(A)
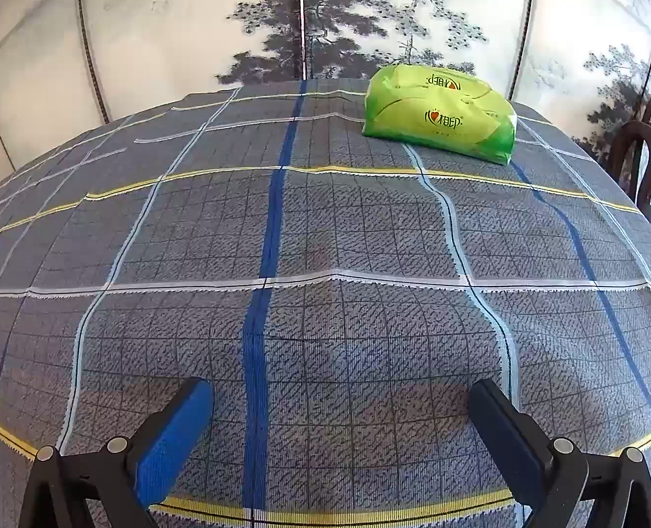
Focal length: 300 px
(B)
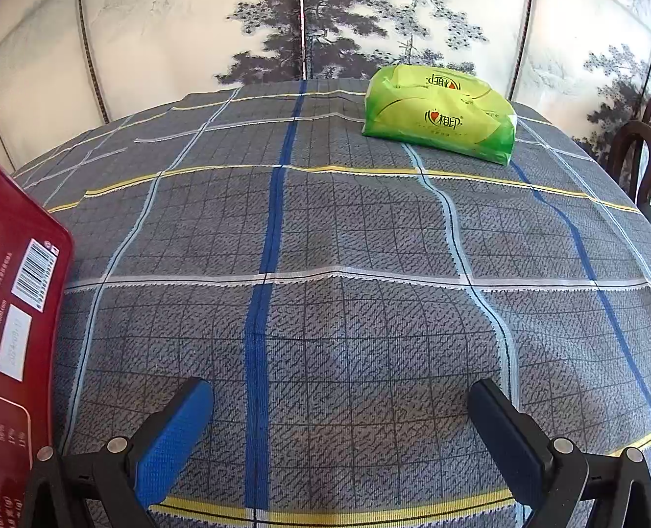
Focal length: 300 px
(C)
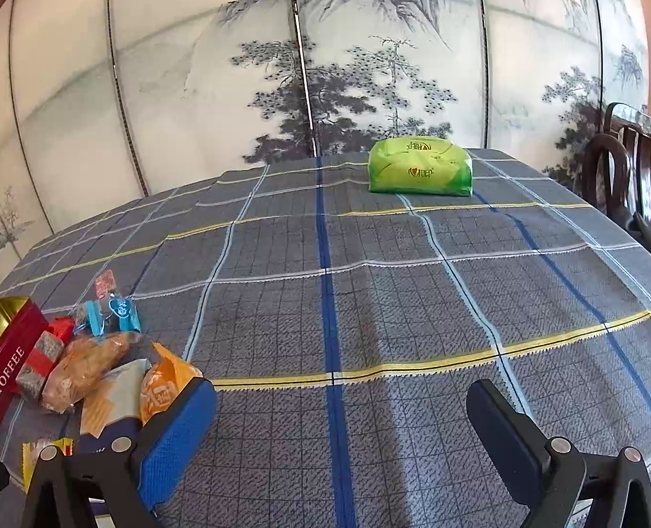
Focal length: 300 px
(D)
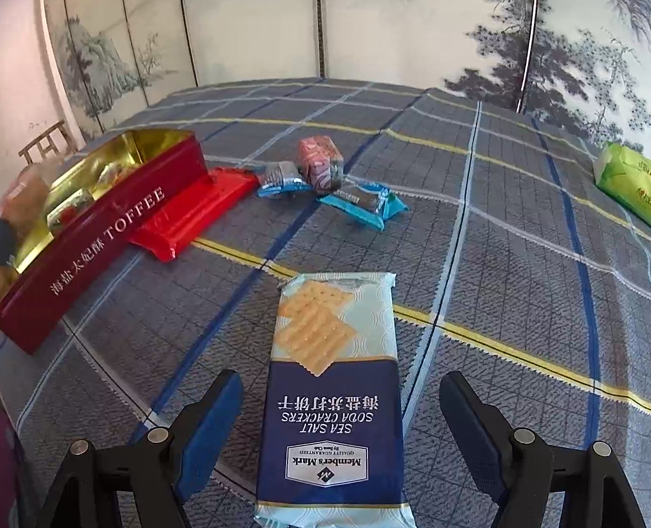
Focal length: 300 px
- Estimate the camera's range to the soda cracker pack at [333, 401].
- 10.7 cm.
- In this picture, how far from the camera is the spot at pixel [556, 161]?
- 28.6 cm.
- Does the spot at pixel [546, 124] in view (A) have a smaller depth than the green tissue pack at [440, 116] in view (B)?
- Nope.
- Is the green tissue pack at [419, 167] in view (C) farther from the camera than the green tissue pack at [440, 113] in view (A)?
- Yep.
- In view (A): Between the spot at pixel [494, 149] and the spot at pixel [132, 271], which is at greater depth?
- The spot at pixel [494, 149].
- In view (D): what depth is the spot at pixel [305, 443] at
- 9.6 cm.
